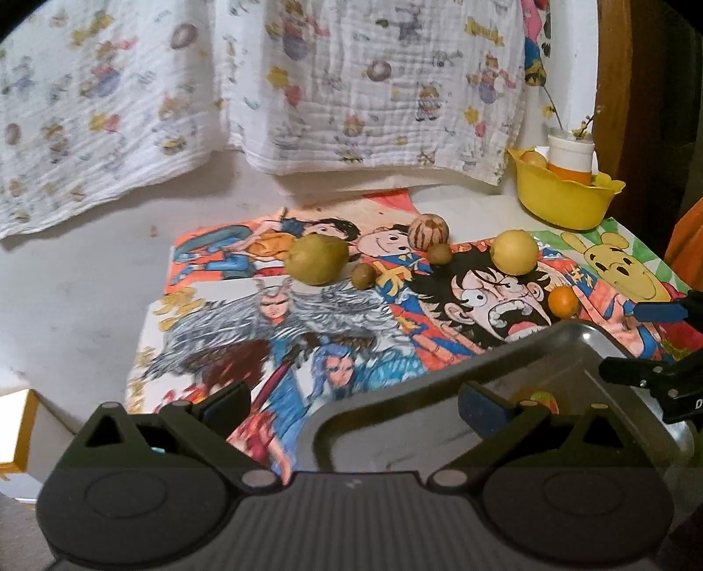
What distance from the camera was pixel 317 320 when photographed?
0.994ft

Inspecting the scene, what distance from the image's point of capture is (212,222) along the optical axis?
1.469 feet

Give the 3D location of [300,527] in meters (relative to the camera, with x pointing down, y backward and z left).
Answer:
(0.037, -0.044, 0.009)

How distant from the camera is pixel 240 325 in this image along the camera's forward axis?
0.957 feet

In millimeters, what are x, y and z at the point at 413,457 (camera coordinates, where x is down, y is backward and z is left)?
(102, -198, -39)

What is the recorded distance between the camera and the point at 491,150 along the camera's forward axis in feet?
1.540

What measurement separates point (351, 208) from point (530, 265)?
0.276 metres

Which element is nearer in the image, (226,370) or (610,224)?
(226,370)

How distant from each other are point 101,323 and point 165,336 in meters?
0.358

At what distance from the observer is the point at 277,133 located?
13.23 inches

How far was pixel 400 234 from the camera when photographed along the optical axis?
0.441m

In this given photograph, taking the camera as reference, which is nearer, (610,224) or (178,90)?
(178,90)

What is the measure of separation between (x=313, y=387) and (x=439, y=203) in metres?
0.406

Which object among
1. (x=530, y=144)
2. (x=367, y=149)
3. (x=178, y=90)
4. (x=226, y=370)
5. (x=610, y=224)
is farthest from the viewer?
(x=530, y=144)

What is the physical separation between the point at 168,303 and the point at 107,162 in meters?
0.242

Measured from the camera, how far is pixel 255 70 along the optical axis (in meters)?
0.284

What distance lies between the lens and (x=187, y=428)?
7.8 centimetres

